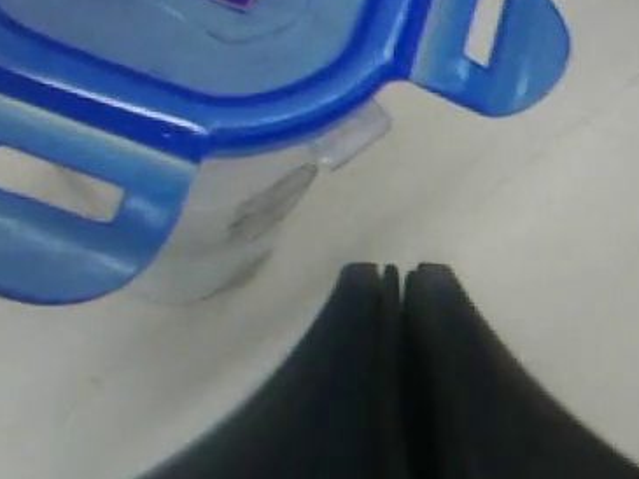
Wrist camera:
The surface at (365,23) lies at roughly one hundred forty-four millimetres from the camera.
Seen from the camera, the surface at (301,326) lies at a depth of three hundred five millimetres.
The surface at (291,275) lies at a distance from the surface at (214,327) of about thirty-one millimetres.
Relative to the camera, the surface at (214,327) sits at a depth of three hundred one millimetres.
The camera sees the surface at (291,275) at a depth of three hundred nine millimetres.
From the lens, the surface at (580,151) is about three hundred forty millimetres away.
